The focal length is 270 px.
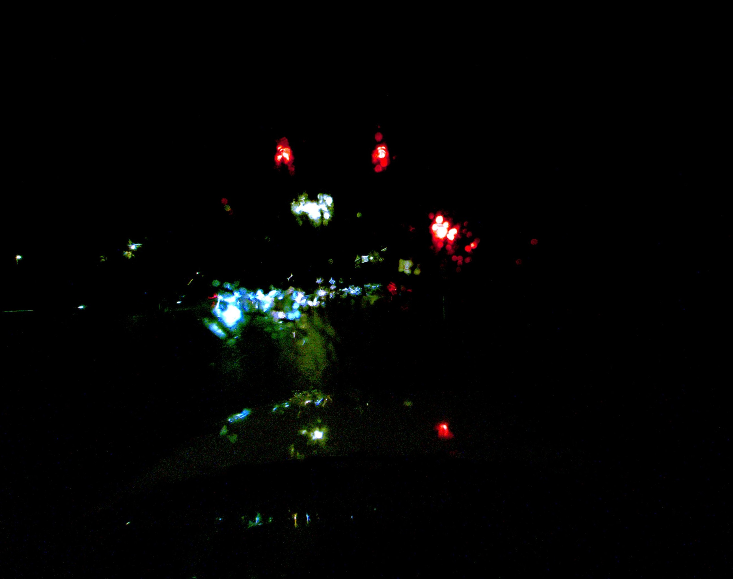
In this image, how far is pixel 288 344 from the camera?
758cm

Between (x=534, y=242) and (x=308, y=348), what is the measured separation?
5678 mm

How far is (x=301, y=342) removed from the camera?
8032mm

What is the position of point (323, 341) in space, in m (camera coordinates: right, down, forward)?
(-1.39, 1.52, 7.88)

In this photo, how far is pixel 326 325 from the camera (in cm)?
1138

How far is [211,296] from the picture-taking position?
35662mm

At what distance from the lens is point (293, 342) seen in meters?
7.79

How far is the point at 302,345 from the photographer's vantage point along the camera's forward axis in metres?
7.57

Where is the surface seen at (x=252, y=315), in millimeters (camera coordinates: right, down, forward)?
(-8234, 1883, 18922)

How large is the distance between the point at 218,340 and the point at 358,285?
62.6 metres

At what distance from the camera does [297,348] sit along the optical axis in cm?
716

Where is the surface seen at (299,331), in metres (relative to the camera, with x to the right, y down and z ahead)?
(-2.61, 1.55, 9.91)

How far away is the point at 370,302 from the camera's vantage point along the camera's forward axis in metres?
70.7

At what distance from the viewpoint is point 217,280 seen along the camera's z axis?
31.9 metres
